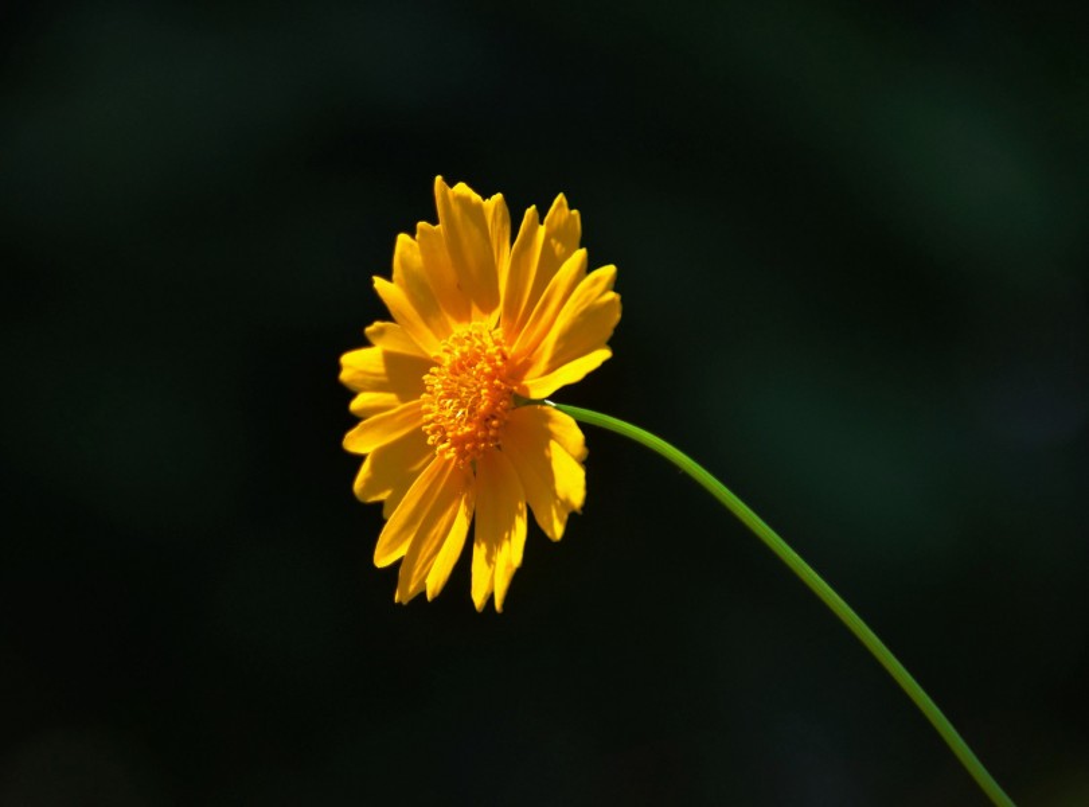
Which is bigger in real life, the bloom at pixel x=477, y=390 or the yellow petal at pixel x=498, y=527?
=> In real life, the bloom.
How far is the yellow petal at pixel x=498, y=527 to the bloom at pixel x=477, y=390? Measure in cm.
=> Somewhere around 1.6 centimeters.
